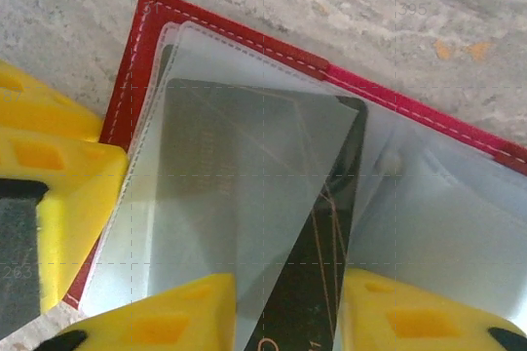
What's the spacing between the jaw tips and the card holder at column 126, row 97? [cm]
7.2 cm.

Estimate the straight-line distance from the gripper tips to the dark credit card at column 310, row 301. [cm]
0.7 cm.

